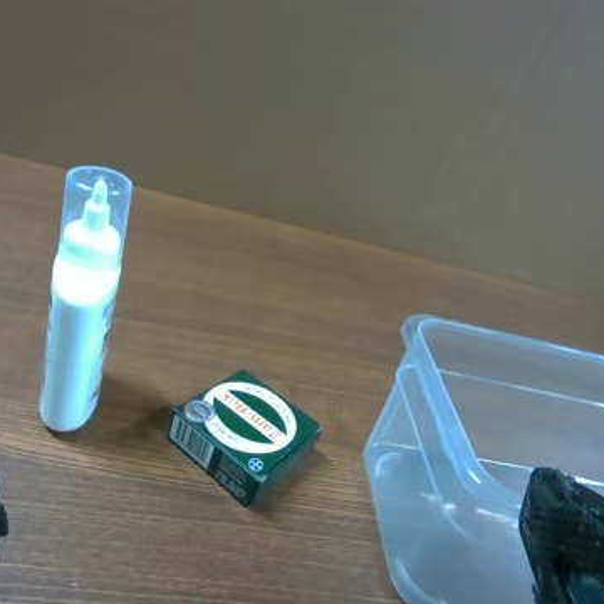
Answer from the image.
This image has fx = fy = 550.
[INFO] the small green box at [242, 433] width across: 7 cm
